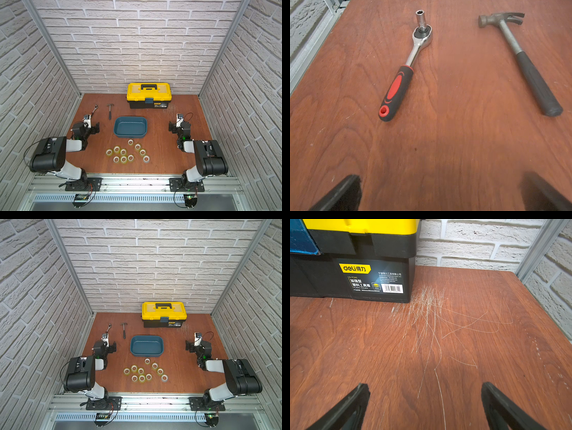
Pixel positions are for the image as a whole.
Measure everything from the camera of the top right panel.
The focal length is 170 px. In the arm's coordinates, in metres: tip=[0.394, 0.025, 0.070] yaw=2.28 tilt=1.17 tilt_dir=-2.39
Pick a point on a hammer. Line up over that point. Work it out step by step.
Hammer: at (519, 59)
Spot straight below the gripper: (449, 198)
Offset right in the image ≈ 0.091 m
Offset up in the image ≈ 0.135 m
Image right, in the arm's axes = (cos(yaw), sin(yaw)) = (cos(2.28), sin(2.28)) = (-0.651, 0.759)
Image up, in the arm's axes = (-sin(yaw), cos(yaw)) = (-0.759, -0.651)
Move = offset right * image right + offset up * image up = 0.091 * (-0.651, 0.759) + 0.135 * (-0.759, -0.651) = (-0.162, -0.019) m
New position = tip + move = (0.394, 0.025) + (-0.162, -0.019) = (0.232, 0.006) m
Distance to move = sqrt((-0.162)^2 + (-0.019)^2) = 0.163 m
Lined up before moving (within 0.02 m)? 0.163 >= 0.02, so no
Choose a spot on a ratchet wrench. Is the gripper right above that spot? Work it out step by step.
Ratchet wrench: at (406, 67)
Spot straight below the gripper: (449, 198)
Offset right in the image ≈ -0.051 m
Offset up in the image ≈ 0.128 m
Image right, in the arm's axes = (cos(yaw), sin(yaw)) = (cos(2.28), sin(2.28)) = (-0.651, 0.759)
Image up, in the arm's axes = (-sin(yaw), cos(yaw)) = (-0.759, -0.651)
Move = offset right * image right + offset up * image up = -0.051 * (-0.651, 0.759) + 0.128 * (-0.759, -0.651) = (-0.064, -0.122) m
New position = tip + move = (0.394, 0.025) + (-0.064, -0.122) = (0.330, -0.097) m
Distance to move = sqrt((-0.064)^2 + (-0.122)^2) = 0.138 m
Lined up (within 0.02 m)? 0.138 >= 0.02, so no
